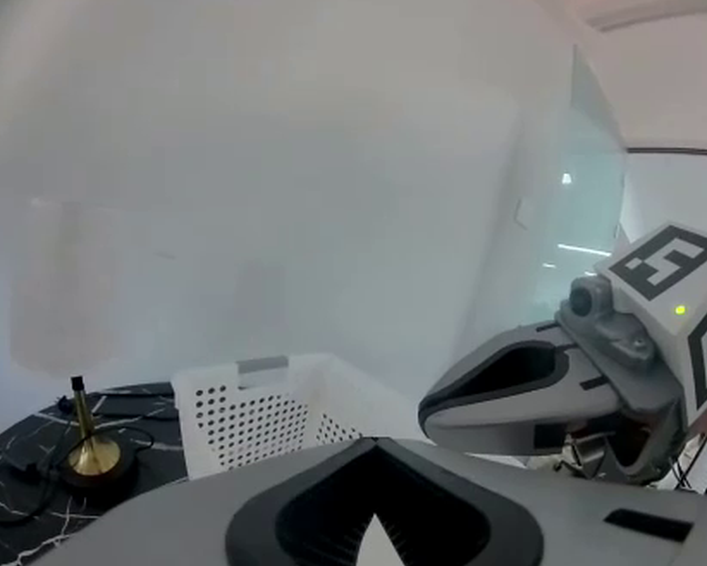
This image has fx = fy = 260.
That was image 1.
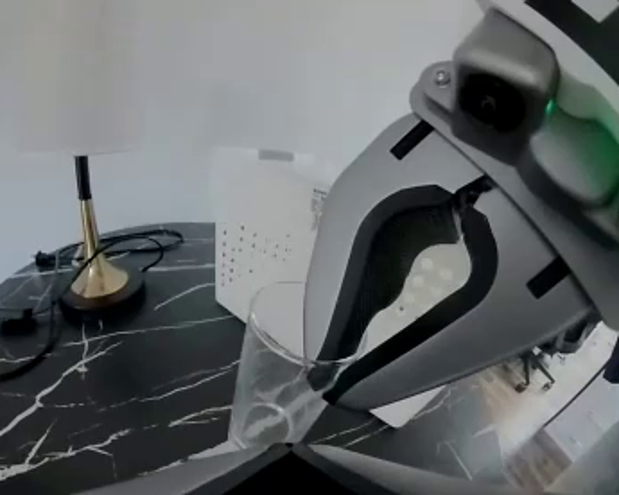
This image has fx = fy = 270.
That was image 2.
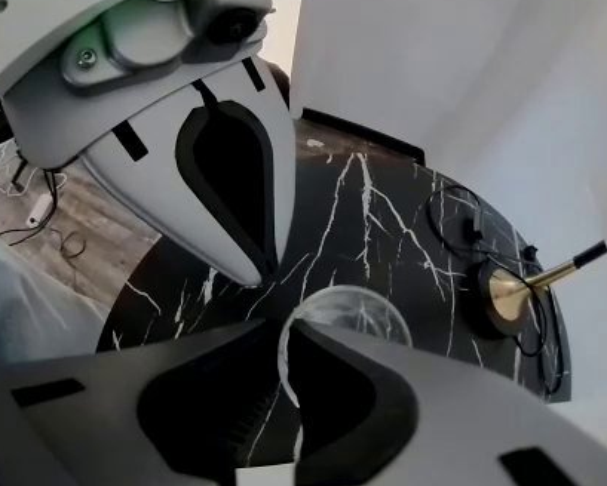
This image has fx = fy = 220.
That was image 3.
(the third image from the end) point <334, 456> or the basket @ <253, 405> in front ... Point <334, 456>
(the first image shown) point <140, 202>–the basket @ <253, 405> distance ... 48.5 cm
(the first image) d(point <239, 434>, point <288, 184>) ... 50.7 cm
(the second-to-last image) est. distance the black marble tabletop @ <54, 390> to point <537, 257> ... 38.7 cm
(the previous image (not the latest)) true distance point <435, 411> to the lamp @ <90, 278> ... 49.7 cm
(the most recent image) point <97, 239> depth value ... 90.4 cm
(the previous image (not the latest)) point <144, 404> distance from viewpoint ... 20.8 cm
